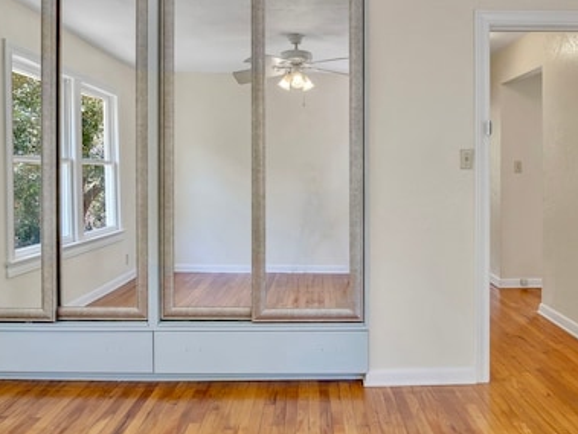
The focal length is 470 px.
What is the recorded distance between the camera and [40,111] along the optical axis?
283 centimetres

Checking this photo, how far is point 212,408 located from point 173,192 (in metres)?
1.20

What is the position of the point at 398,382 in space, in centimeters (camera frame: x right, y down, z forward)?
(65, 95, 281)

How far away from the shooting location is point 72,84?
2857mm

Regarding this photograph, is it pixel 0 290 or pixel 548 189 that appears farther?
pixel 548 189

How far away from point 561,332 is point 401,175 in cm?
200

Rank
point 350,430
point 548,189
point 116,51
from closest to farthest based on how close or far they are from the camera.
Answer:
point 350,430, point 116,51, point 548,189

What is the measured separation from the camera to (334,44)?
2.66 metres

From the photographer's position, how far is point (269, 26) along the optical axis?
2694mm

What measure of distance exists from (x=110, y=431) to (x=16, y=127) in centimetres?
178

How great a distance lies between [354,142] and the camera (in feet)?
8.85

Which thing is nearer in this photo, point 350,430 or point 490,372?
point 350,430

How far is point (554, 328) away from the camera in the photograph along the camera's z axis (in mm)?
3669

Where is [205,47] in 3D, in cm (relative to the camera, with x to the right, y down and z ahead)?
(-49, -101, 276)

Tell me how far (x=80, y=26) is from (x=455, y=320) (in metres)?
2.82

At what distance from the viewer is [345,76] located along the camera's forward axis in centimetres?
266

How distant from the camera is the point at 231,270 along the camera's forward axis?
2876mm

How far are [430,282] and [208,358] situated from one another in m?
1.37

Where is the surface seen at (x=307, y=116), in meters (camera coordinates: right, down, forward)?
(0.11, -0.60, 2.73)

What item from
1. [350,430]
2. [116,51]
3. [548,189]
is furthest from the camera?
[548,189]

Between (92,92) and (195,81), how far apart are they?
63 cm

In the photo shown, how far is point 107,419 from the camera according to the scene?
257 cm
